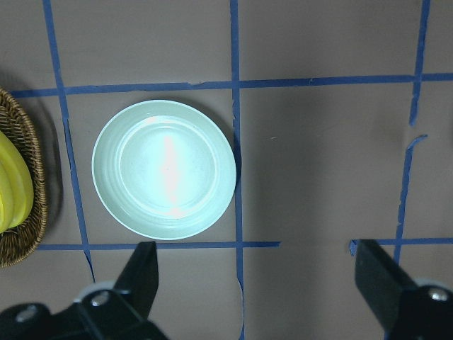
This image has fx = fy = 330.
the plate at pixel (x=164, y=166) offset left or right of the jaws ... 0.115 m to the left
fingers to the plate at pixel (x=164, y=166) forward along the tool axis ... 0.312 m
